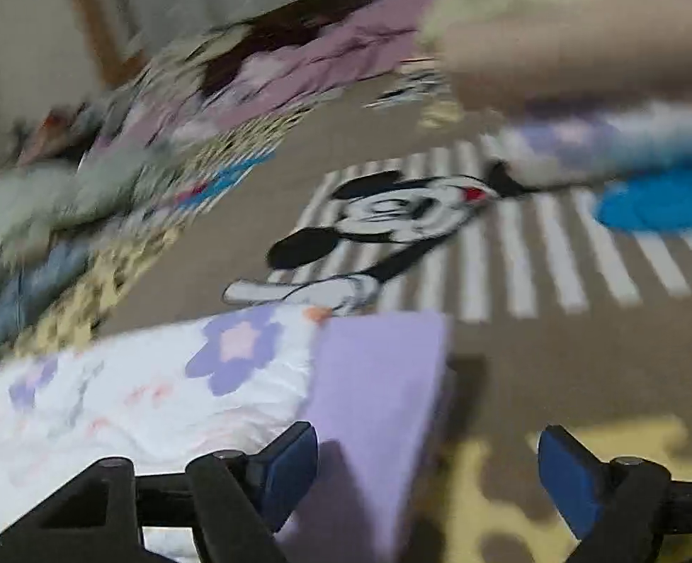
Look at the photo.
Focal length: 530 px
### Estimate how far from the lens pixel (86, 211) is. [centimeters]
The camera is 88.2 centimeters from pixel (86, 211).

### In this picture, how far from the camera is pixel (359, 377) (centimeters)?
That's 18.3 centimeters.

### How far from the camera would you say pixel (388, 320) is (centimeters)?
I'd estimate 20.1 centimeters.

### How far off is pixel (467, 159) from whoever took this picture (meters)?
About 0.426 meters.

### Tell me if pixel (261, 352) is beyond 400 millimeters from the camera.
no

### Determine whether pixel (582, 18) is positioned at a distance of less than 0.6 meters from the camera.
yes

